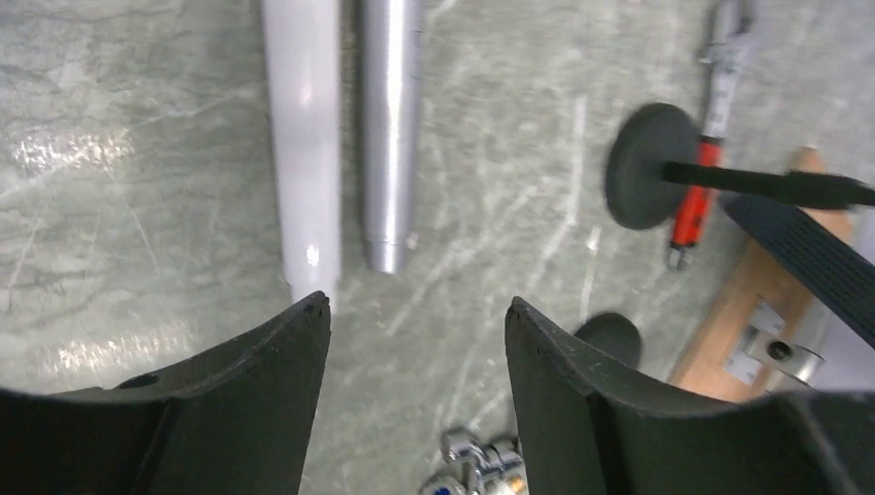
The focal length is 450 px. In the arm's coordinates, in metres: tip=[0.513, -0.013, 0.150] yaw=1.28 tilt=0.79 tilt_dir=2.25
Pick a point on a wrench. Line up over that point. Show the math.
Wrench: at (727, 52)
Spot straight below the gripper: (325, 236)
Offset right in the picture ≈ 0.359 m
Offset up in the picture ≈ 0.125 m
Picture right, in the arm's axes = (cos(yaw), sin(yaw)) = (cos(1.28), sin(1.28)) = (0.287, 0.958)
Picture up, in the arm's axes = (-sin(yaw), cos(yaw)) = (-0.958, 0.287)
Move = offset right × picture right + offset up × picture up = 0.359 × (0.287, 0.958) + 0.125 × (-0.958, 0.287) = (-0.017, 0.380) m
New position = tip + move = (0.513, -0.013) + (-0.017, 0.380) = (0.496, 0.367) m
Length of the move = √((-0.017)² + 0.380²) = 0.380 m
Lined up before the move (within 0.02 m)? 0.380 ≥ 0.02, so no
